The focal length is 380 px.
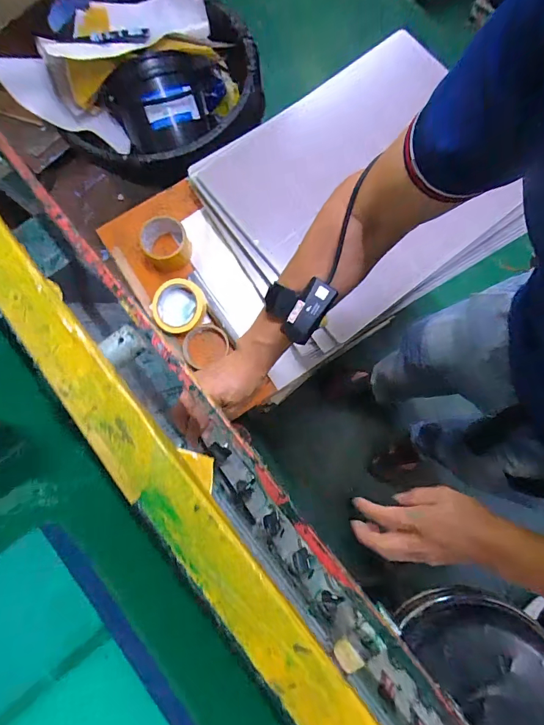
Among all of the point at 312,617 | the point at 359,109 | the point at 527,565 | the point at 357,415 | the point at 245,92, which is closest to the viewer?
the point at 527,565

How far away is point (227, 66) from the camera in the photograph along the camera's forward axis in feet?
3.261

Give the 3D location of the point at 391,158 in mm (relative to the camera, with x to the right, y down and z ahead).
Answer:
(109, -186, 350)

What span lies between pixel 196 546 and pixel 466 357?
1.659ft

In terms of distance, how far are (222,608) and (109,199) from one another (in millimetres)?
1596

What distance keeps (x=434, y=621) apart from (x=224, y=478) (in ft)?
1.477

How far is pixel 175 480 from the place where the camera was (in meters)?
0.285

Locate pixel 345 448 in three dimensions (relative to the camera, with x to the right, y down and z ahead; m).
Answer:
(0.254, 0.296, 1.328)

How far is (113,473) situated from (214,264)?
22.69 inches

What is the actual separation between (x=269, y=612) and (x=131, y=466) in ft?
0.468

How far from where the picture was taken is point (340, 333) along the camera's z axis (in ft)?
2.159

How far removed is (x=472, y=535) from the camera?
403mm

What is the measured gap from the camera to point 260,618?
0.267m

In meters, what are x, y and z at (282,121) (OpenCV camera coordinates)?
(0.019, -0.459, 0.734)

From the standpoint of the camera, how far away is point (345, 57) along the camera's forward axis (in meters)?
1.889

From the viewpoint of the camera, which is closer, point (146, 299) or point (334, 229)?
point (334, 229)

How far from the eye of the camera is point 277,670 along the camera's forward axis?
0.858 ft

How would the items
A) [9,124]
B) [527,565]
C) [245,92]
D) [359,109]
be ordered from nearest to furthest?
[527,565], [359,109], [245,92], [9,124]

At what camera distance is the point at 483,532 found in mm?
403

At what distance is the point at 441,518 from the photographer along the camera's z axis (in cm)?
42.2

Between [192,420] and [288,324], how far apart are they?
0.580 ft

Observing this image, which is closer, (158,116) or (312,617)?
(312,617)

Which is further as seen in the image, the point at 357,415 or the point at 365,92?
the point at 357,415
